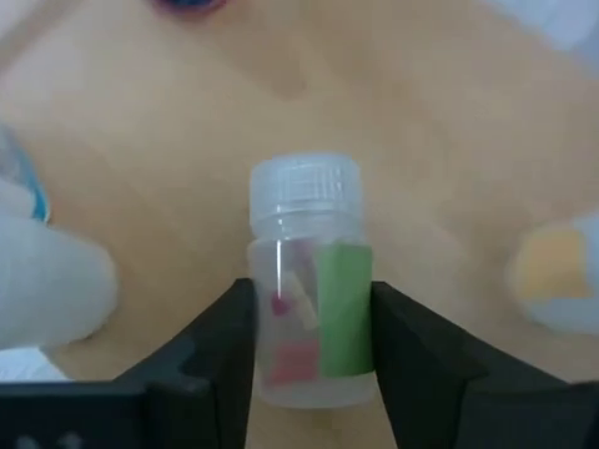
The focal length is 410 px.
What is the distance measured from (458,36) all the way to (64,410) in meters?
0.178

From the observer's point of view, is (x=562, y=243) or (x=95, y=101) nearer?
(x=562, y=243)

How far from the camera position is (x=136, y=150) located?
15.0 centimetres

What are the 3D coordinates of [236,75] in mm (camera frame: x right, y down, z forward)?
(-25, -58, 157)

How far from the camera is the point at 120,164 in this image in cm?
14.8

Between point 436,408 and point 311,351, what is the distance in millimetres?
34

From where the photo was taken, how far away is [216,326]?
0.076 m

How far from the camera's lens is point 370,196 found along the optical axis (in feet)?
0.487

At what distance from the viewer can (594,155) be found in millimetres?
155

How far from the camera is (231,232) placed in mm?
144

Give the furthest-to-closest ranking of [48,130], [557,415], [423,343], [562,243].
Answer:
[48,130], [562,243], [423,343], [557,415]

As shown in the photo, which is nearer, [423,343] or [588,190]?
[423,343]

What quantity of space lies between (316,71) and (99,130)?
0.087 m

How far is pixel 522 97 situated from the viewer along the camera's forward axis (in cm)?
15.9

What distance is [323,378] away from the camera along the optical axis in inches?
3.77

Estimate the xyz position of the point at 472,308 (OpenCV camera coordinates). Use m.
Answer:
(0.059, 0.029, 0.141)

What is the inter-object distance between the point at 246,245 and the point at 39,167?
8.5cm

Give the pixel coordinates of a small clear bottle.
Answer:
[311,299]
